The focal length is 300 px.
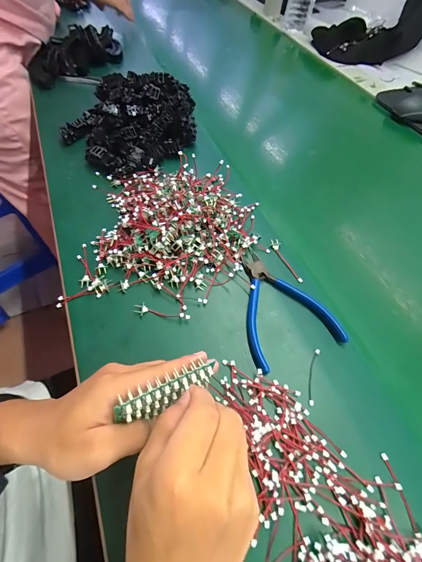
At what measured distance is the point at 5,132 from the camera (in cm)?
57.9

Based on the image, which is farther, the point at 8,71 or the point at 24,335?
the point at 24,335

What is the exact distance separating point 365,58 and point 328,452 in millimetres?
890

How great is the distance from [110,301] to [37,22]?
2.207 feet

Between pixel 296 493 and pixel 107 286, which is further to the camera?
pixel 107 286

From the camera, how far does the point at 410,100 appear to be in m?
0.602

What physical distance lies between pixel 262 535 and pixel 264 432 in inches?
2.84

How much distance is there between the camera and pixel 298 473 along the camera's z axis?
0.289 meters

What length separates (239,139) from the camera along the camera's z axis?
134.9 centimetres

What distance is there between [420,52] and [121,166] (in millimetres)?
912

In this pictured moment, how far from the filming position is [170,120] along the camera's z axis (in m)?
0.459

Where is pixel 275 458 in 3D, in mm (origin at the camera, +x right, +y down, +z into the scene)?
(55, 158, 294)

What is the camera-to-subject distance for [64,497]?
0.380 meters

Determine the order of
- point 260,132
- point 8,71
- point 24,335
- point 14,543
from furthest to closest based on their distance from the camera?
point 260,132
point 24,335
point 8,71
point 14,543

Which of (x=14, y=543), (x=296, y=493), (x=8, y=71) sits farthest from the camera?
(x=8, y=71)

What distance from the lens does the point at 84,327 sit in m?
0.343

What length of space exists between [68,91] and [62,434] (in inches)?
27.37

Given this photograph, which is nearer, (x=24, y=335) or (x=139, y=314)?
(x=139, y=314)

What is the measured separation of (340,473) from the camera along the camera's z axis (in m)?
0.296

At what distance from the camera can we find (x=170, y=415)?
0.211 m

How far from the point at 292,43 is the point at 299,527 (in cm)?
112.5

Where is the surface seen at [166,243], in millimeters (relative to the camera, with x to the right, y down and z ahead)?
(-57, -48, 361)

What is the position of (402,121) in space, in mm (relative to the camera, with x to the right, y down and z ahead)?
(375, -321, 604)
